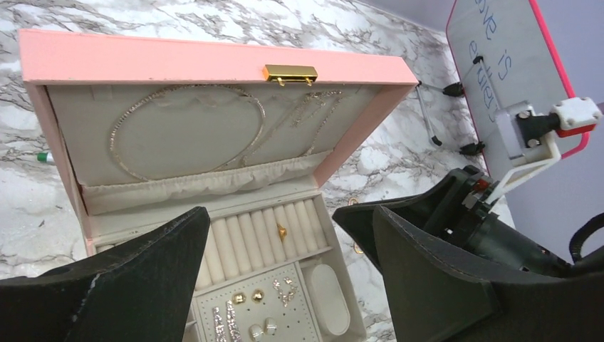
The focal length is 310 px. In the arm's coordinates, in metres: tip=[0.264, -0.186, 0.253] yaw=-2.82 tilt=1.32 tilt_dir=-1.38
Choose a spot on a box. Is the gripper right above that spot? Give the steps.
Box: pixel (216, 126)
Spot straight below the gripper: (193, 268)
Error right in the image ≈ -0.028 m (as if seen from straight overhead; perspective puts the point's pixel right of the landing spot)
Error up in the image ≈ 0.073 m
Image right, in the arm's axes = (cos(yaw), sin(yaw)) = (cos(-2.82), sin(-2.82)) = (-0.949, -0.316)
Image up, in the arm's axes = (-sin(yaw), cos(yaw)) = (0.316, -0.949)
Move = error right * image right + error up * image up = -0.028 * (-0.949, -0.316) + 0.073 * (0.316, -0.949) = (0.050, -0.060) m
Goal = tip + move = (0.264, -0.186) + (0.050, -0.060) = (0.314, -0.246) m
Distance to move = sqrt(0.050^2 + (-0.060)^2) = 0.078 m
Lined up (within 0.02 m)? 0.078 >= 0.02, so no
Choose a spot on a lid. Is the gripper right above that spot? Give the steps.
Lid: pixel (189, 120)
Spot straight below the gripper: (193, 268)
Error right in the image ≈ -0.047 m
Error up in the image ≈ 0.066 m
Image right, in the arm's axes = (cos(yaw), sin(yaw)) = (cos(-2.82), sin(-2.82)) = (-0.949, -0.316)
Image up, in the arm's axes = (-sin(yaw), cos(yaw)) = (0.316, -0.949)
Move = error right * image right + error up * image up = -0.047 * (-0.949, -0.316) + 0.066 * (0.316, -0.949) = (0.065, -0.048) m
Goal = tip + move = (0.264, -0.186) + (0.065, -0.048) = (0.329, -0.234) m
Distance to move = sqrt(0.065^2 + (-0.048)^2) = 0.081 m
Lined up (within 0.02 m)? 0.081 >= 0.02, so no
